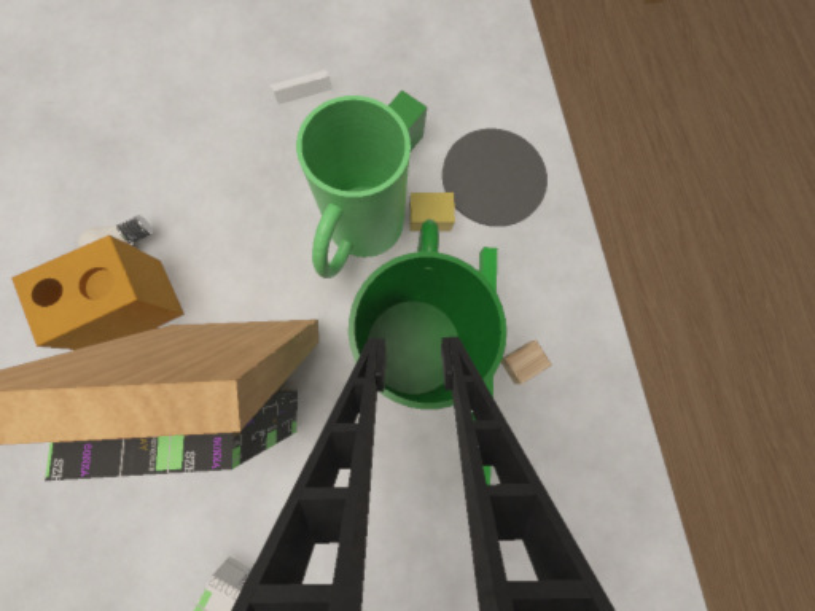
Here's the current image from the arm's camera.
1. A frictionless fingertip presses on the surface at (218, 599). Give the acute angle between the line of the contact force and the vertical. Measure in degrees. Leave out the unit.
0
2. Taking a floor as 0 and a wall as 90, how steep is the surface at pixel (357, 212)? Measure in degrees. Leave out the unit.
90
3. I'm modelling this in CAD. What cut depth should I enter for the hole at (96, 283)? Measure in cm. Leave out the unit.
0.6
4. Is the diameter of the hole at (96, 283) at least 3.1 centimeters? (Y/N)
N
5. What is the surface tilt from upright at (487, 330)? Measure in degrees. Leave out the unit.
0
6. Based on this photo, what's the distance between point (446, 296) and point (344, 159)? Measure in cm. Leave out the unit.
12.7
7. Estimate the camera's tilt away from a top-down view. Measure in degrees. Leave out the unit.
12
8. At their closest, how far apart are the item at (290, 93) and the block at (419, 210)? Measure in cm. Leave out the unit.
13.2
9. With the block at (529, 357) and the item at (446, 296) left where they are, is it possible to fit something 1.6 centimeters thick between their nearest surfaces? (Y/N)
Y
